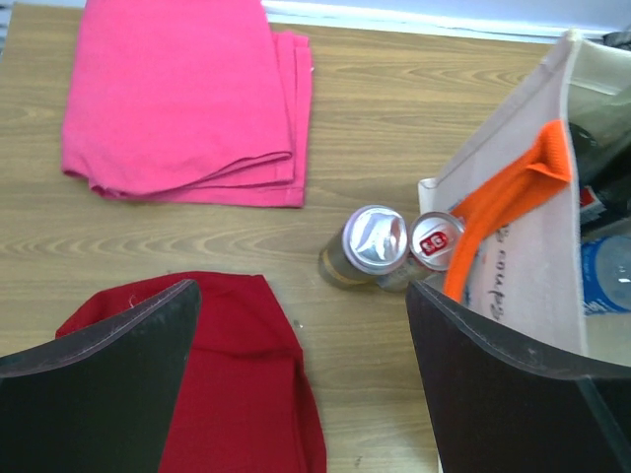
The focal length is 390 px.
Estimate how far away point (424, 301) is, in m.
0.13
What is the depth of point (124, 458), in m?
0.09
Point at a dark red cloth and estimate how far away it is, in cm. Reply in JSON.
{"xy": [246, 418], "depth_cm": 35.4}
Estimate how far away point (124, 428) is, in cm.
9.3
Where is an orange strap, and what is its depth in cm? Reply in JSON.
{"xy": [539, 174], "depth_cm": 22.6}
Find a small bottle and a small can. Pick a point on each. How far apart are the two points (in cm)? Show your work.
Small bottle: at (605, 256), depth ≈ 29.7 cm
Small can: at (367, 250), depth ≈ 29.6 cm
Difference across the image ≈ 18.7 cm
Depth difference = 29.7 − 29.6 = 0.1 cm
Distance = √(difference across the image² + depth difference²) = √(18.7² + 0.1²) = 18.7 cm
